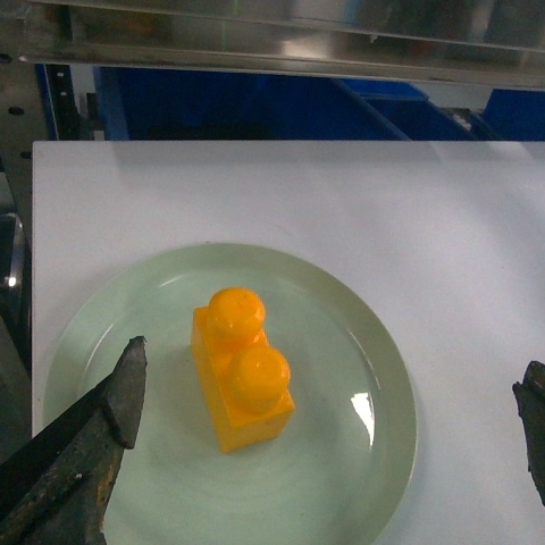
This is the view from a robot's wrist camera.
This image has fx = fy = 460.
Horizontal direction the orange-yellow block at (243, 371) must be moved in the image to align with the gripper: right.
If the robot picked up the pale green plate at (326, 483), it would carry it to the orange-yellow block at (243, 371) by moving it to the left in the frame.
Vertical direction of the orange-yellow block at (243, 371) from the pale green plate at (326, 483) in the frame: up
